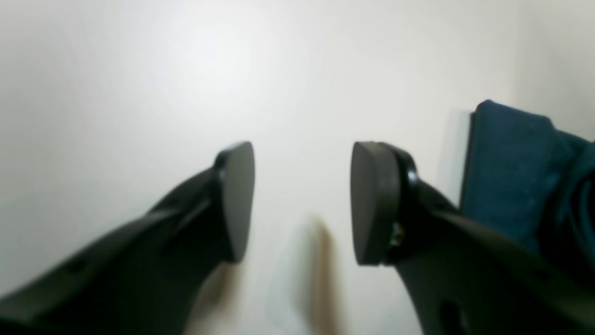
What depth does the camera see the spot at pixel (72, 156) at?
128 mm
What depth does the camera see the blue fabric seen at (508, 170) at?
168 mm
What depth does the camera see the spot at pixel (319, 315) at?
145 mm
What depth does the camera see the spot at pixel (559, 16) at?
232 mm
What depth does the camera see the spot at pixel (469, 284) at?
62 mm
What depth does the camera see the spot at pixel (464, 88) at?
193 mm
